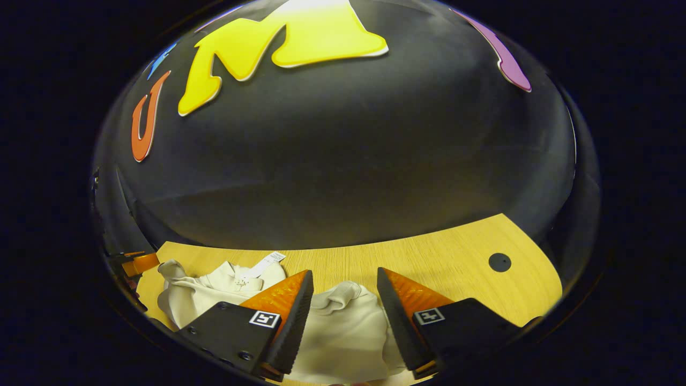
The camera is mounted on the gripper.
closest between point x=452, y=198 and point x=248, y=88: point x=248, y=88
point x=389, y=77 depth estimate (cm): 17
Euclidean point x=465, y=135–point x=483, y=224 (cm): 26
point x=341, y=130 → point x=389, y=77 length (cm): 11
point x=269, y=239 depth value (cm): 33
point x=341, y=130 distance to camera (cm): 21
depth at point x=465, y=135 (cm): 21
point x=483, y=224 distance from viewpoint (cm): 31
